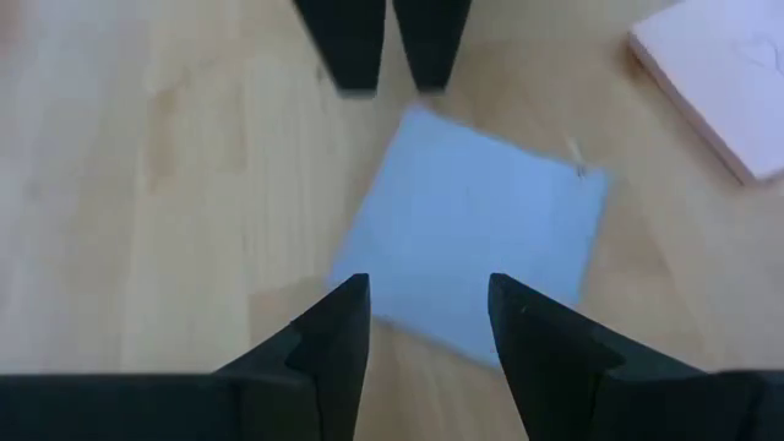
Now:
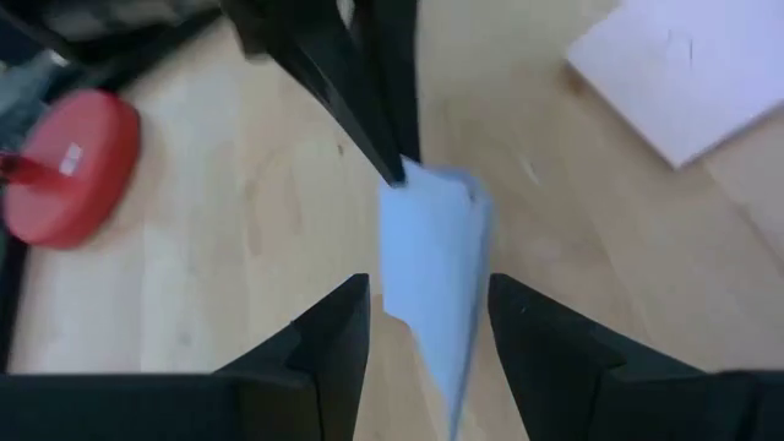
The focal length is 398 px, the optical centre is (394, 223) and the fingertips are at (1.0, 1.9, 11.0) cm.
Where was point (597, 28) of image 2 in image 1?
[672, 12]
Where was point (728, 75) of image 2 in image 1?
out of view
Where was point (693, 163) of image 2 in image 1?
[770, 181]
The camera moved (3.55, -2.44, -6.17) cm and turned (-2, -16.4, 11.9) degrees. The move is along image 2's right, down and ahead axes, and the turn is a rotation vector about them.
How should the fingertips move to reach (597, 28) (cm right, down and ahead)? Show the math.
Same point in image 1: (672, 12)
Lens distortion: small
Corrected for the turn = (672, 12) rotated by (2, 16.4, -11.9) degrees = (825, -155)
Shift in x = 825 - 597 = 228 px
Pixels from centre = 825 - 394 = 431 px
Depth = (focal length * move right - pixels from centre * move ahead) / shift = (398 * 3.55 - 431 * (-6.17)) / 228 = (1412.9 - (-2659.27)) / 228 = 4072.17 / 228 = 17.9 cm
Right of the camera = (x - centre x) * depth / focal length = (597 - 394) * 17.9 / 398 = 9.1 cm
Down from the camera = (y - centre y) * depth / focal length = (28 - 223) * 17.9 / 398 = -8.8 cm
Offset = (right, down, depth) - fingertips = (9.1, -8.8, 17.9) - (1.0, 1.9, 11.0) = (8.1, -10.7, 6.9) cm
Would the fingertips close on that exact spot? no
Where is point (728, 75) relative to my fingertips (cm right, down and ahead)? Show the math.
Same point in image 1: out of view, so can't triangulate
Depth ~ 15.0 cm
Right of the camera ~ 12.7 cm
Down from the camera ~ -5.7 cm
Offset = (right, down, depth) - fingertips = (12.7, -5.7, 15.0) - (1.0, 1.9, 11.0) = (11.7, -7.6, 4.0) cm
Would the fingertips close on that exact spot? no
